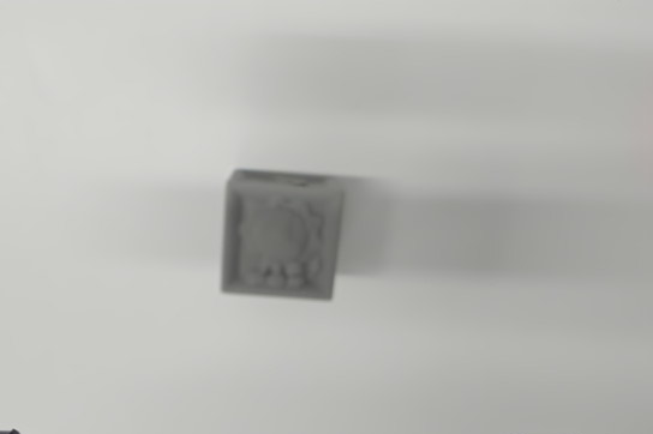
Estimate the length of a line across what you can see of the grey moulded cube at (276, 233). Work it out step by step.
True span: about 5.3 cm
Edges: (225, 230), (339, 238)
Span in the image = sqrt((339 - 225)^2 + (238 - 230)^2) = 114 px
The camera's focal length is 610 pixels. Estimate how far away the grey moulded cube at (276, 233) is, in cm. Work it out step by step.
Distance = focal length * true span / span in the image = 610 * 5.3 / 114 = 28.4 cm
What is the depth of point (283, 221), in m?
0.280
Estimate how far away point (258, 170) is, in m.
0.325
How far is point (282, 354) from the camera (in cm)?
35.6
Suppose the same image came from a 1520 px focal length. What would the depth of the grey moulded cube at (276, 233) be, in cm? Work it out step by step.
Distance = focal length * true span / span in the image = 1520 * 5.3 / 114 = 70.7 cm
